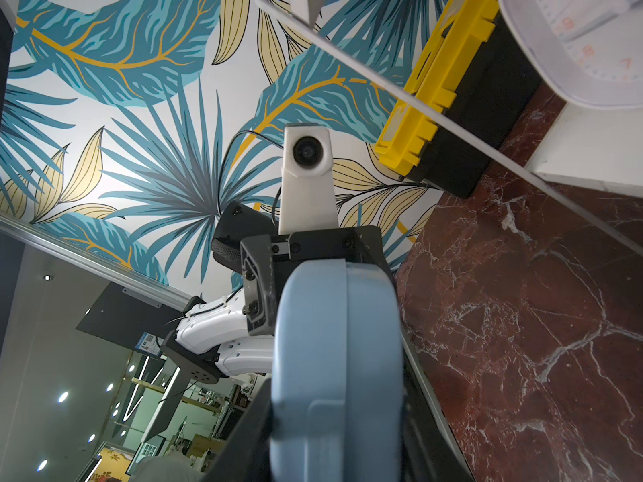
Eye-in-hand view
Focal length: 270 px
> please estimate depth for the point at 629,446
(in centimetres) Say it as you would aloud.
nineteen centimetres
> The point at 463,333 closer than the point at 242,250? Return a boolean.
false
> hey which is further back, the point at 422,302 or the point at 339,291
the point at 422,302
